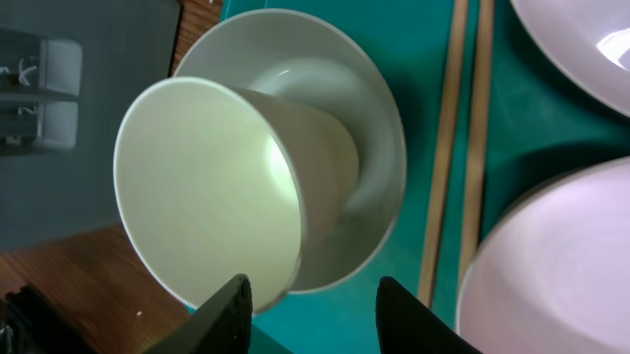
The gripper must shift which way to line up with the small white cup, left or right? left
which direction should the robot hand go, and how much, to face the plate at (274, 52) straight on
Report lengths in centimeters. Write numbers in words. two centimetres to the left; six centimetres up
Camera frame question: should the TCP go up or down to point at the small white cup? up
12 centimetres forward along the gripper axis — would that still leave it short of the small white cup? Reply YES or NO. NO
